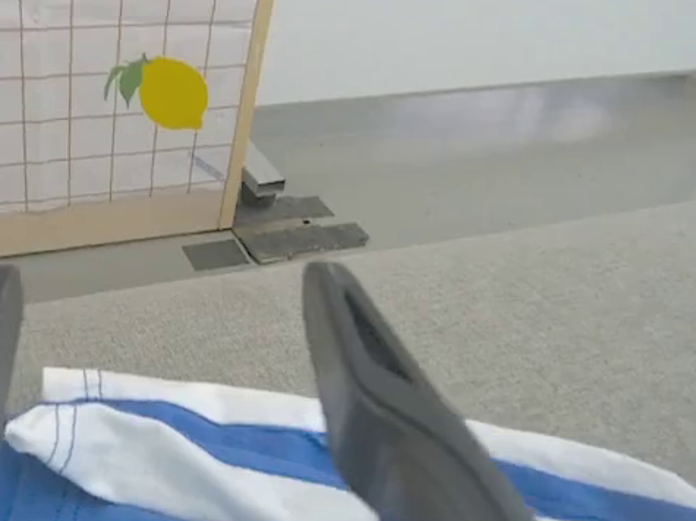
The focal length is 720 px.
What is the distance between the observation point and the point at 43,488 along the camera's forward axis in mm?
184

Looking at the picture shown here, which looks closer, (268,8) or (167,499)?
(167,499)

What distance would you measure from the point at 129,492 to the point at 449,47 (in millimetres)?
1051

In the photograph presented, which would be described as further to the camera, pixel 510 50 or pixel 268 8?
pixel 510 50

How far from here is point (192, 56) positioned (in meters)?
0.73

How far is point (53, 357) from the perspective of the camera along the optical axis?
242mm

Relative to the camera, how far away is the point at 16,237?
2.468ft

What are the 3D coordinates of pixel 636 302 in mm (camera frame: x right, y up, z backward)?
(120, -17, -355)

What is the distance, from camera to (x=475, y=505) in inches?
2.80

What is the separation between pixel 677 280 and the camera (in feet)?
1.25

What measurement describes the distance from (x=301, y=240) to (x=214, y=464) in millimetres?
749

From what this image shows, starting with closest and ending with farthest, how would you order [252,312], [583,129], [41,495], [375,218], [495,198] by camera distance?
1. [41,495]
2. [252,312]
3. [375,218]
4. [495,198]
5. [583,129]

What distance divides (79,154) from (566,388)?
58.9 centimetres

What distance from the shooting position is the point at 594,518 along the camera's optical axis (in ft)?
0.78

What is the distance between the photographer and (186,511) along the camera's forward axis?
18.6 cm

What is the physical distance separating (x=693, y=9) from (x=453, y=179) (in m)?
0.56

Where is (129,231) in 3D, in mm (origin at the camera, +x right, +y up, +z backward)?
(-259, 36, -830)

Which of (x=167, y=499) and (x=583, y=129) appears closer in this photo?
(x=167, y=499)

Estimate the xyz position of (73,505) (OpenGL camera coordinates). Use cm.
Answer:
(-7.2, -6.6, -18.1)

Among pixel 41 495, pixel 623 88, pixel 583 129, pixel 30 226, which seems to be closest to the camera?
pixel 41 495

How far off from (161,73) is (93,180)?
0.477ft

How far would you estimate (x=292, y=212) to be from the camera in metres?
0.98

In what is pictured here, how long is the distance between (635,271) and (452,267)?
8.8 centimetres
